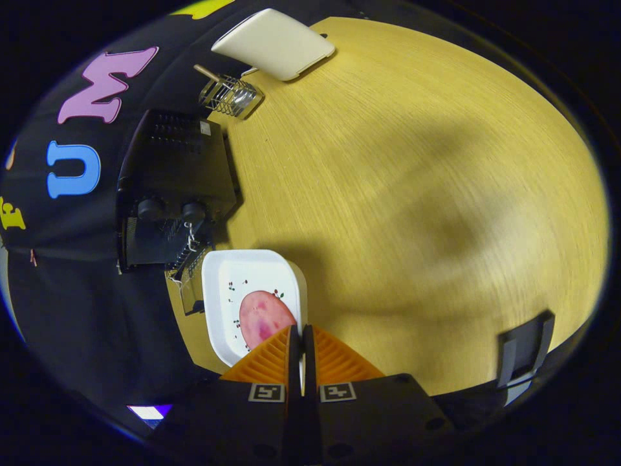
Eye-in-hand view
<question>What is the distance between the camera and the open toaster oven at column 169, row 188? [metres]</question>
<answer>0.228 metres</answer>
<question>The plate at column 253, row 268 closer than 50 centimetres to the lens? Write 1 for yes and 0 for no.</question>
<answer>1</answer>
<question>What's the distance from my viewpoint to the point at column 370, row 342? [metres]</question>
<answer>0.202 metres</answer>
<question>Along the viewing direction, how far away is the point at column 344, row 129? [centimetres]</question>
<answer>21.2 centimetres</answer>
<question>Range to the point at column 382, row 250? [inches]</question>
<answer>7.8 inches</answer>
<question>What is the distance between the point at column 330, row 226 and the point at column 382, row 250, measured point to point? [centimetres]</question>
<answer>6.4 centimetres</answer>
